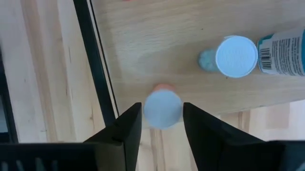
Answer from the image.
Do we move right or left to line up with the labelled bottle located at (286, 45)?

Right.

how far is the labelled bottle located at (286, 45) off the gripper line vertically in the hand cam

4.4 centimeters up.

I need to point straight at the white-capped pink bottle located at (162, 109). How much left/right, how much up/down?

0.4 centimeters to the left, 0.4 centimeters up.

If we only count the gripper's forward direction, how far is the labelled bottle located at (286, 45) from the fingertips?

2.2 centimeters.

